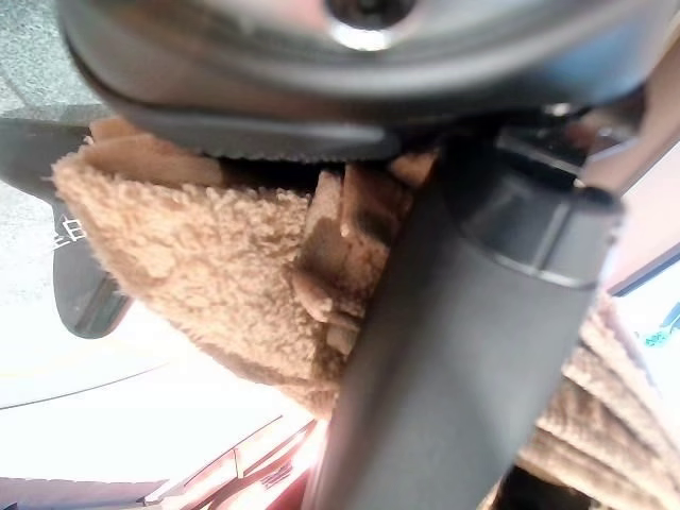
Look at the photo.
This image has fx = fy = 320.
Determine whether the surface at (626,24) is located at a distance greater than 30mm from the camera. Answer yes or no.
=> yes
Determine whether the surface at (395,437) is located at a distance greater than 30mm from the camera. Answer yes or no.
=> yes
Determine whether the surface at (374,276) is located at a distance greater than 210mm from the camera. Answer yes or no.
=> no
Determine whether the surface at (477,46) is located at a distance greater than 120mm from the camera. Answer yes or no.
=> no
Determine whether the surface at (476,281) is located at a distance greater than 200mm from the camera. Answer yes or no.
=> no
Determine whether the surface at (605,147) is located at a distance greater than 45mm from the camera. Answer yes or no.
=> yes
